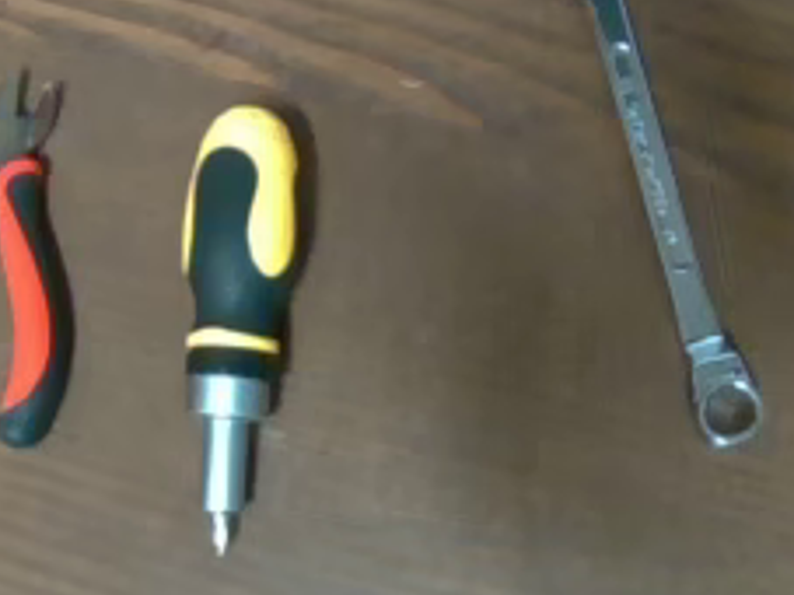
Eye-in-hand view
**Measured against the slim metal wrench @ <729, 400>, does the yellow-and-black screwdriver @ <239, 246> sit left or right in the frame?**
left

**which way does the yellow-and-black screwdriver @ <239, 246> move in the image to get to the slim metal wrench @ <729, 400>, up or down?**
down

**Suppose the fingers open to 0.05 m. Is the yellow-and-black screwdriver @ <239, 246> narrow enough to slip between them?**
yes

